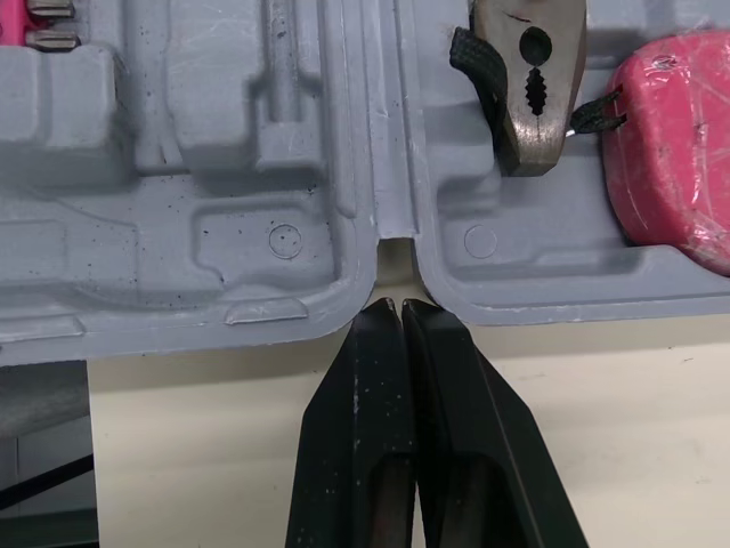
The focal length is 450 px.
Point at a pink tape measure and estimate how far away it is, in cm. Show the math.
Location: (672, 148)
Opposite edges: (650, 42), (650, 244)
Span in pixels = 244 − 42 = 202 px
Real span ≈ 4.8 cm
Distance = focal length × real span ÷ span in pixels = 450 × 4.8 ÷ 202 = 10.7 cm
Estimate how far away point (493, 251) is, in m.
0.11
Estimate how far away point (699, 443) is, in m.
0.11
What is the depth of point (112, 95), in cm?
9.2
